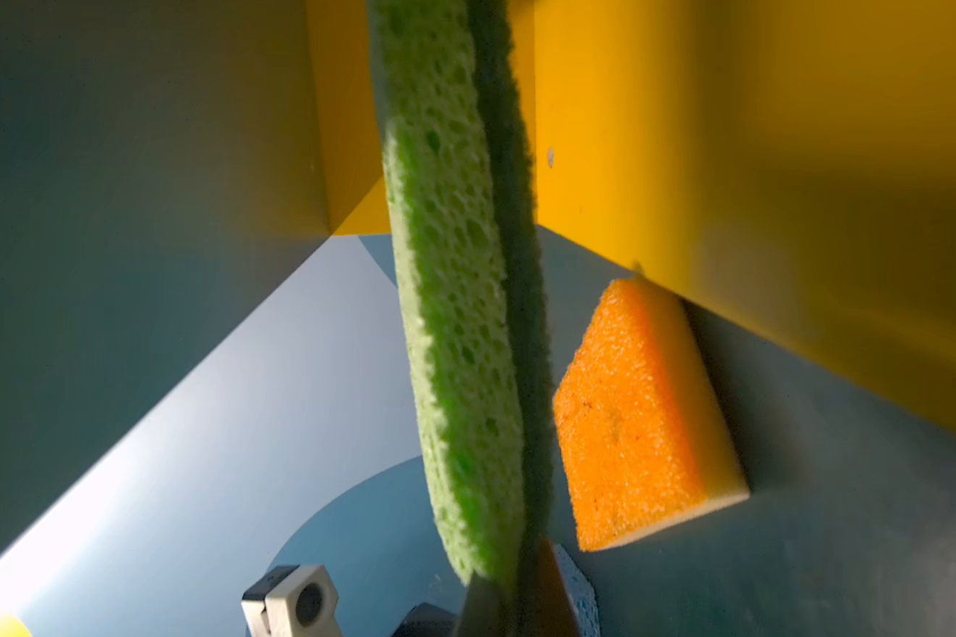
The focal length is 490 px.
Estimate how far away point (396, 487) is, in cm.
71.1
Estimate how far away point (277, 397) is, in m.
0.639
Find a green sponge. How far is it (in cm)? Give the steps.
Pixel: (457, 162)
Endpoints: (396, 262), (537, 244)
Span in the image = √((537 − 396)² + (262 − 244)²) = 142 px
Physical span ≈ 2.5 cm
Distance from the camera = focal length × physical span / span in the image = 490 × 2.5 / 142 = 8.6 cm
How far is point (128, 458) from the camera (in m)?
0.630
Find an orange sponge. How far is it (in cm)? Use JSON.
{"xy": [641, 425], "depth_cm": 15.6}
